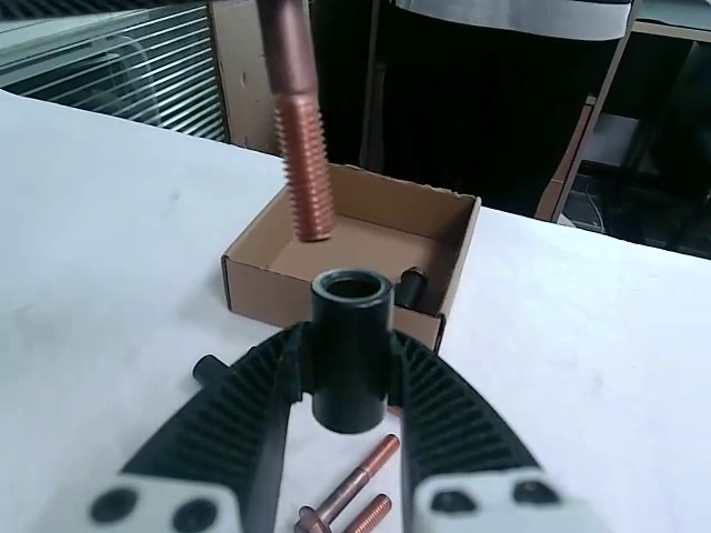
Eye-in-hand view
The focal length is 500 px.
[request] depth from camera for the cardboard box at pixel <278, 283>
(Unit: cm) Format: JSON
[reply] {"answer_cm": 32.8}
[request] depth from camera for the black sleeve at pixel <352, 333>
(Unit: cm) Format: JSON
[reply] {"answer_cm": 12.4}
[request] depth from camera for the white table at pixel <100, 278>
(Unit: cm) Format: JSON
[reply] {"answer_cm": 38.0}
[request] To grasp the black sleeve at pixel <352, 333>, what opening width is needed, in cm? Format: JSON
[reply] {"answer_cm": 2.3}
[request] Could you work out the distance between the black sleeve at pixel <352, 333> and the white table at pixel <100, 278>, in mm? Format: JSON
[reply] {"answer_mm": 323}
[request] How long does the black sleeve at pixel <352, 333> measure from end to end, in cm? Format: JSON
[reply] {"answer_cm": 4.5}
